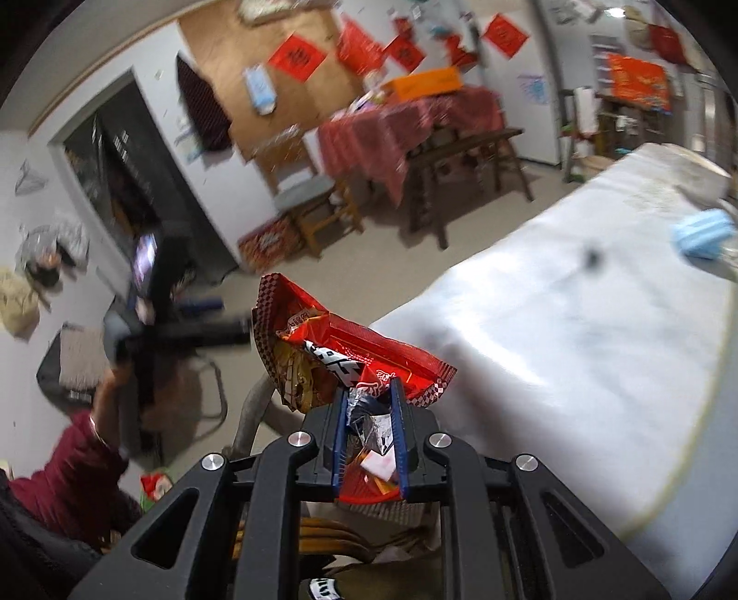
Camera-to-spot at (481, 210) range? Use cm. Around 158 centimeters
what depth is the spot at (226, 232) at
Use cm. Around 176 centimeters
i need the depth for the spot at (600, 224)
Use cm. Around 18 centimeters
